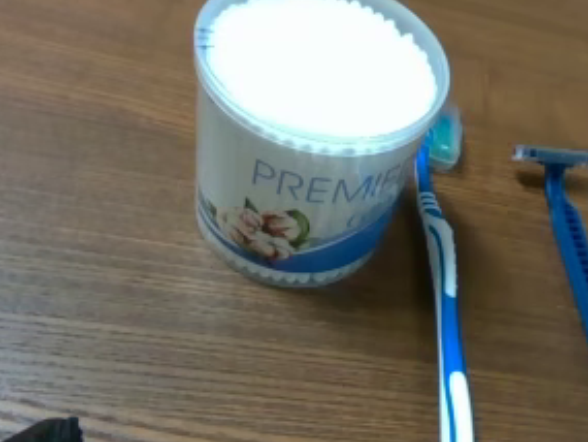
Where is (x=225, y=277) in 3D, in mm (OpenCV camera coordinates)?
(-24, 21, 253)

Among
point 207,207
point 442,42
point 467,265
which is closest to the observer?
point 207,207

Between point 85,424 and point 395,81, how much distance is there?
0.14 meters

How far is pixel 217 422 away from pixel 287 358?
0.03 metres

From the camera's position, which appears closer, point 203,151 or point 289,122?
point 289,122

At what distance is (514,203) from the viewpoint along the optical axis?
0.29m

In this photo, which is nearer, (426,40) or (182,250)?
(426,40)

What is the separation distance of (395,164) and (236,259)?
0.07 metres

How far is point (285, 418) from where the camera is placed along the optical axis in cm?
22.4

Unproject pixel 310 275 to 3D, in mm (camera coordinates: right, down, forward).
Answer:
(7, 20, 247)

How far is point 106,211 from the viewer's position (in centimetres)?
26.5

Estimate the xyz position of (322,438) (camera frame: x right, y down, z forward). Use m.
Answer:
(0.010, 0.071, 0.221)

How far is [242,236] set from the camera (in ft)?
0.77

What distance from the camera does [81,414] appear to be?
219mm

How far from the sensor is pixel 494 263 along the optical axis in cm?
27.3

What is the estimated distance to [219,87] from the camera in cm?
19.7

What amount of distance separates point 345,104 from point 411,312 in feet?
0.30

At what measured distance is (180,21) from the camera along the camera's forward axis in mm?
338

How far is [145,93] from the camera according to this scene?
305 mm

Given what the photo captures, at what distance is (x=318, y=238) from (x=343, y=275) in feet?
0.11

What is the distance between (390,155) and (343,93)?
0.94 inches

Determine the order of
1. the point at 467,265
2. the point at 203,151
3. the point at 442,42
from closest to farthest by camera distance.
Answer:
the point at 203,151 < the point at 467,265 < the point at 442,42

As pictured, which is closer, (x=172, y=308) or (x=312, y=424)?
(x=312, y=424)
